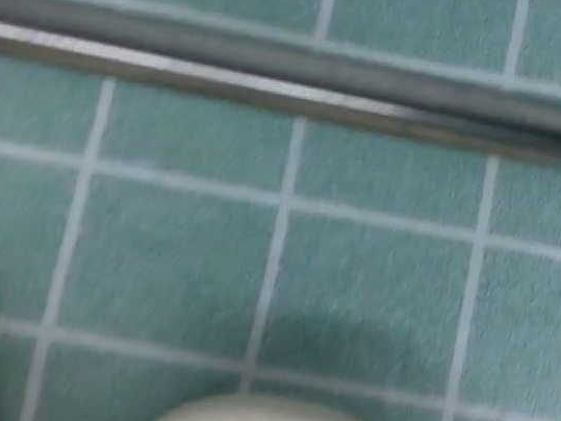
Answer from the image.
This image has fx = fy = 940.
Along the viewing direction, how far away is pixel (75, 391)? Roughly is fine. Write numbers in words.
twenty-three centimetres
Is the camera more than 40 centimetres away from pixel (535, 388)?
no
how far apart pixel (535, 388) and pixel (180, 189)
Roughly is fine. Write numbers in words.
ten centimetres
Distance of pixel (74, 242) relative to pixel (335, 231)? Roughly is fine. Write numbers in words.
six centimetres
